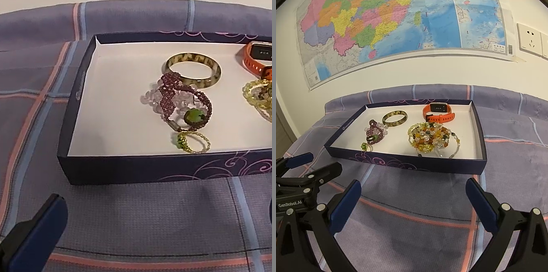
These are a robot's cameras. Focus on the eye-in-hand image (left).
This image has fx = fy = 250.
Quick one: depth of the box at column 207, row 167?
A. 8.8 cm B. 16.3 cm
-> B.
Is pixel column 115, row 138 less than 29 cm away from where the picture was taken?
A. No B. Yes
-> B.
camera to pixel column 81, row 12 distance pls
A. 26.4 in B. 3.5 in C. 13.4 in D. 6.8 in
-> C.
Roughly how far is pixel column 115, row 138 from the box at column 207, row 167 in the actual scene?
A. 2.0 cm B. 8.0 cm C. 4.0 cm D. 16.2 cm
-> B.
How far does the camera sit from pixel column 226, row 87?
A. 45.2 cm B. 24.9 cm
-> B.
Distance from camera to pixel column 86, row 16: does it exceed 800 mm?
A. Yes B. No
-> B.
